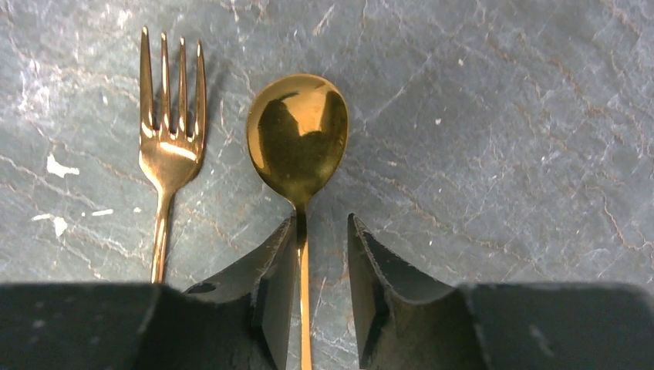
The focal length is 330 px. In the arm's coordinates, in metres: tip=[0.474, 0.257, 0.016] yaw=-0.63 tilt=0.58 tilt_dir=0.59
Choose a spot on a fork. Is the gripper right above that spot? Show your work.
Fork: pixel (171, 146)
Going straight down, the gripper lands at: (319, 218)
Offset right in the picture ≈ -0.059 m
Offset up in the picture ≈ 0.036 m
Picture right, in the arm's axes = (cos(yaw), sin(yaw)) = (cos(-0.63), sin(-0.63)) = (0.808, -0.589)
Picture up, in the arm's axes = (-sin(yaw), cos(yaw)) = (0.589, 0.808)
Move = offset right × picture right + offset up × picture up = -0.059 × (0.808, -0.589) + 0.036 × (0.589, 0.808) = (-0.026, 0.064) m
New position = tip + move = (0.474, 0.257) + (-0.026, 0.064) = (0.448, 0.321) m
Distance to move = √((-0.026)² + 0.064²) = 0.069 m
Lined up (within 0.02 m)? 0.069 ≥ 0.02, so no
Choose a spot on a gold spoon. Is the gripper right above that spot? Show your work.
Gold spoon: pixel (298, 109)
Going straight down, the gripper lands at: (319, 218)
Offset right in the picture ≈ -0.009 m
Offset up in the picture ≈ 0.050 m
Picture right, in the arm's axes = (cos(yaw), sin(yaw)) = (cos(-0.63), sin(-0.63)) = (0.808, -0.589)
Picture up, in the arm's axes = (-sin(yaw), cos(yaw)) = (0.589, 0.808)
Move = offset right × picture right + offset up × picture up = -0.009 × (0.808, -0.589) + 0.050 × (0.589, 0.808) = (0.022, 0.046) m
New position = tip + move = (0.474, 0.257) + (0.022, 0.046) = (0.496, 0.303) m
Distance to move = √(0.022² + 0.046²) = 0.051 m
Lined up (within 0.02 m)? 0.051 ≥ 0.02, so no
